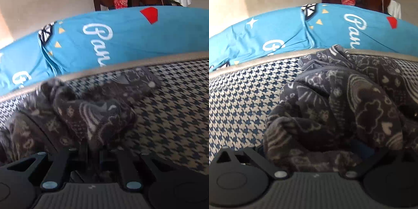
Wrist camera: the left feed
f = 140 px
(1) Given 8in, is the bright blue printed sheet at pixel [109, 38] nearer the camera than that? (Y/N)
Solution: N
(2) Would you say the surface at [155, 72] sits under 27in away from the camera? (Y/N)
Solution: Y
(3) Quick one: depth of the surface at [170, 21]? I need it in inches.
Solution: ~13.8in
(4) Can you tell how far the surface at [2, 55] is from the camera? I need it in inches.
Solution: ~15.4in
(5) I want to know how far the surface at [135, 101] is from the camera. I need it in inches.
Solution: ~11.4in
